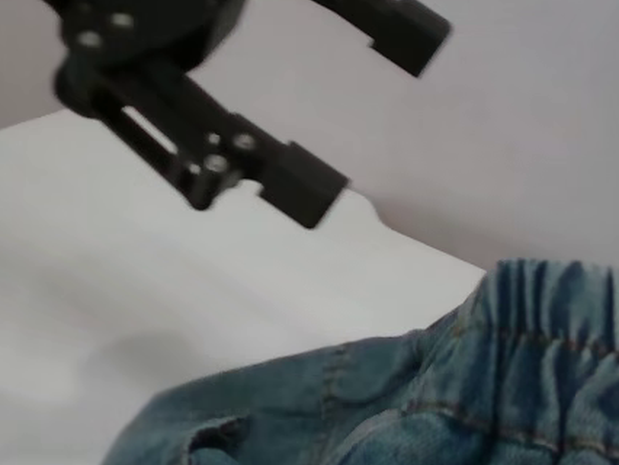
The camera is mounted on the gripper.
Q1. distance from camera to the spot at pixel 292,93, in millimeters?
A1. 660 millimeters

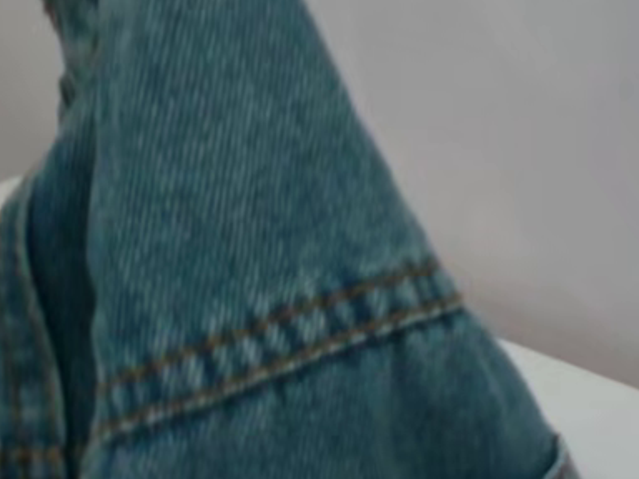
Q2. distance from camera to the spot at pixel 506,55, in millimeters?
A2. 454 millimeters

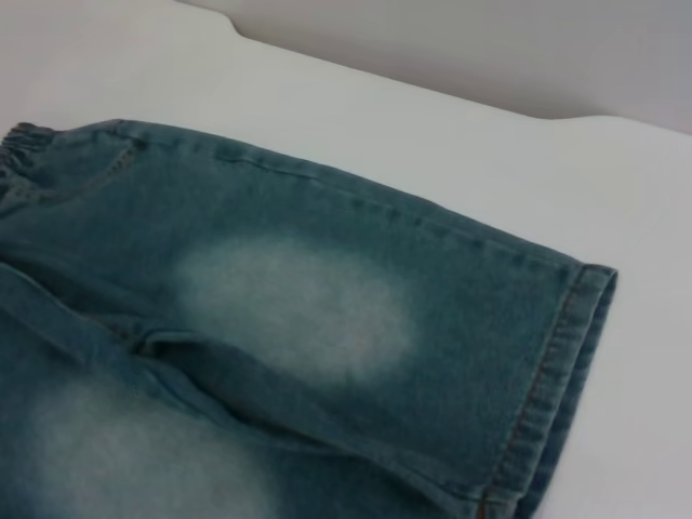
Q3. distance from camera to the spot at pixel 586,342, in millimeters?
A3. 363 millimeters

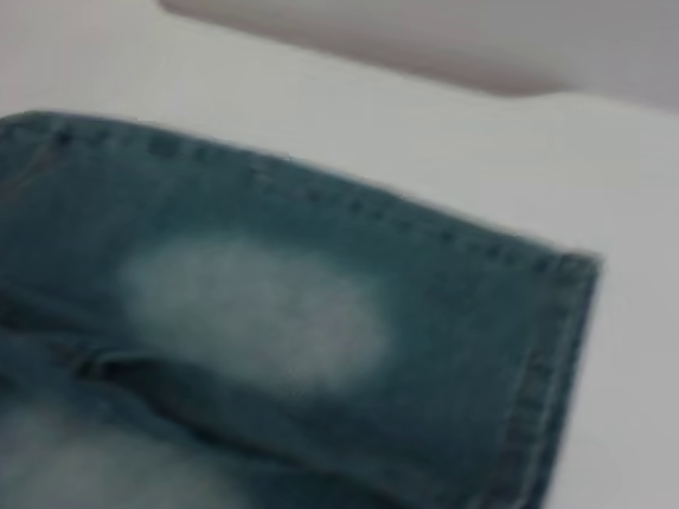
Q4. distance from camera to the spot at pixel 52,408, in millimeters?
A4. 391 millimeters

